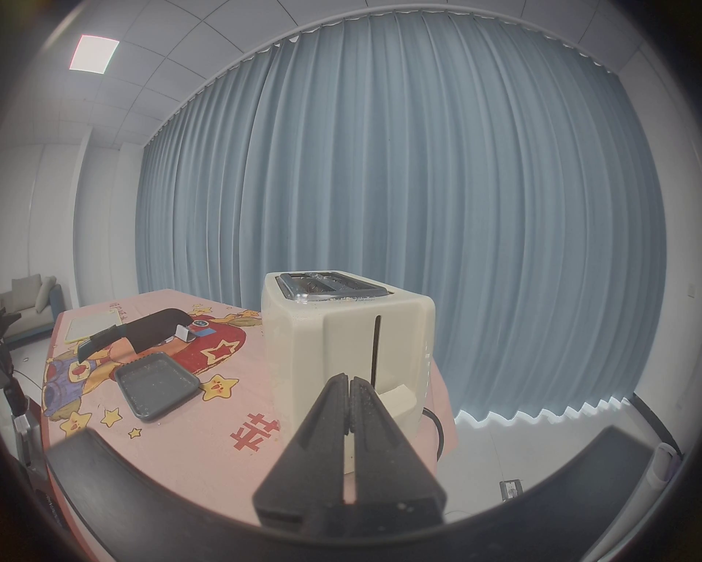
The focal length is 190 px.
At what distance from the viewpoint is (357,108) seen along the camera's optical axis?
835 mm

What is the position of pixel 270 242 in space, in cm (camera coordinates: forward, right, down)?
(108.9, -48.5, -22.9)

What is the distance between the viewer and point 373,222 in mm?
885

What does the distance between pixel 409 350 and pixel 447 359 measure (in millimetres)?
950

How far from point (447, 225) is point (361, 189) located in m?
0.439

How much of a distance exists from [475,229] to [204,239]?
6.186ft

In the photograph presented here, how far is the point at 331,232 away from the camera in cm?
93.7

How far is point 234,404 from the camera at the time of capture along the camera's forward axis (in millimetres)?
194

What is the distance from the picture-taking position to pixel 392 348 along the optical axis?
0.127 m

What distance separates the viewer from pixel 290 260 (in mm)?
1064

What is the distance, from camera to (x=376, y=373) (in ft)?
0.411

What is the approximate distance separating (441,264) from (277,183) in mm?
1022

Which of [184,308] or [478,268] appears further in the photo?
[478,268]

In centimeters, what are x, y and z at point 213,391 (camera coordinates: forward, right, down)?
(20.8, -19.4, 15.6)

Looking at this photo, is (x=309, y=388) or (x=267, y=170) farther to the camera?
(x=267, y=170)

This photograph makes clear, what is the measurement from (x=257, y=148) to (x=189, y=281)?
136.8cm

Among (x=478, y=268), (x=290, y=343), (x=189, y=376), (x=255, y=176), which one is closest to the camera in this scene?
(x=290, y=343)

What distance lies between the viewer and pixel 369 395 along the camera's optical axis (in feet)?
0.240

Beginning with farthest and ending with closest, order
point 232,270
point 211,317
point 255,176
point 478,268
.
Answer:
point 232,270
point 255,176
point 478,268
point 211,317

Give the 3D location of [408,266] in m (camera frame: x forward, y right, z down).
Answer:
(0.846, 0.265, -0.062)

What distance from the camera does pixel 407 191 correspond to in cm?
78.7

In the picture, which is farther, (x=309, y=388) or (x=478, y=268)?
(x=478, y=268)

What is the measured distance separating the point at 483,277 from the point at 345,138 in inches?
39.01
